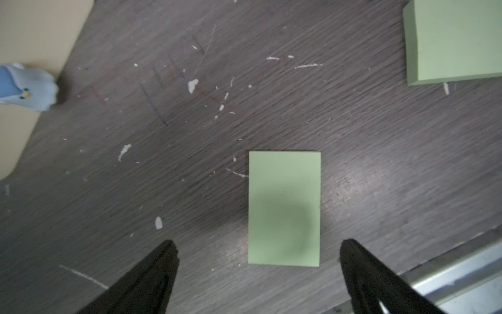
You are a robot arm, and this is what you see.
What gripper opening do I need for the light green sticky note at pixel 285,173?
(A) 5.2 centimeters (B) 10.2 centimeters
(A)
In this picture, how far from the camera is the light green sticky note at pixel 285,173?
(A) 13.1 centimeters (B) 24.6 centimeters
(A)
